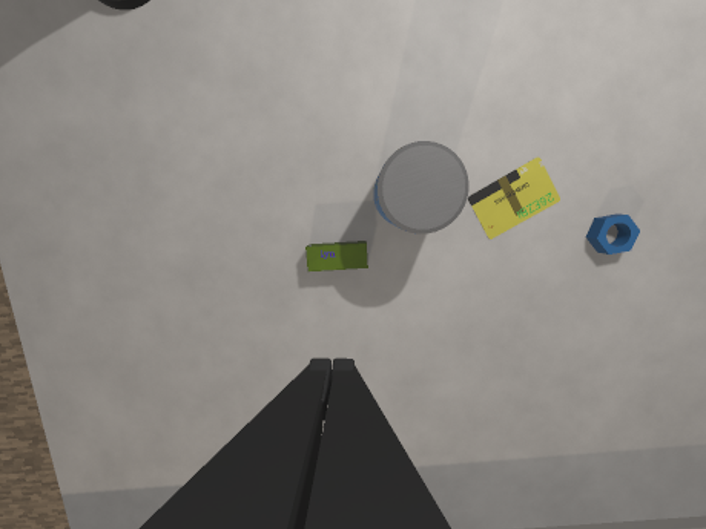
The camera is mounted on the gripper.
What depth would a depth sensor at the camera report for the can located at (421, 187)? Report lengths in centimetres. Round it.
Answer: 30 centimetres
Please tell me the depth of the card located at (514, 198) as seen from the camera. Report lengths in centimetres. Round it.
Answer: 40 centimetres
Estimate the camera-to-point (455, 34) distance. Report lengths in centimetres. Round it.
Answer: 38 centimetres
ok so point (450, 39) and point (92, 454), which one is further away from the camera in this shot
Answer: Point (92, 454)
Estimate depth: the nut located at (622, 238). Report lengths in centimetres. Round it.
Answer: 40 centimetres
